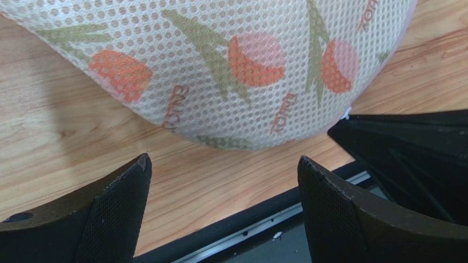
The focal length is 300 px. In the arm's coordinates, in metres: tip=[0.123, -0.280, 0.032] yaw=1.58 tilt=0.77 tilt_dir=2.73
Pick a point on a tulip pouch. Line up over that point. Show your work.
Tulip pouch: pixel (237, 43)
Where the gripper would land: (206, 150)
Error right in the picture ~ 0.000 m
Error up in the picture ~ 0.056 m
Picture right, in the arm's axes = (cos(yaw), sin(yaw)) = (cos(1.58), sin(1.58)) = (-0.009, 1.000)
Picture up, in the arm's axes = (-sin(yaw), cos(yaw)) = (-1.000, -0.009)
Move = error right * picture right + error up * picture up = 0.000 * (-0.009, 1.000) + 0.056 * (-1.000, -0.009) = (-0.056, -0.001) m
New position = tip + move = (0.123, -0.280) + (-0.056, -0.001) = (0.067, -0.281) m
Distance to move = sqrt((-0.056)**2 + (-0.001)**2) = 0.056 m
Lined up already (within 0.02 m)? 0.056 >= 0.02, so no
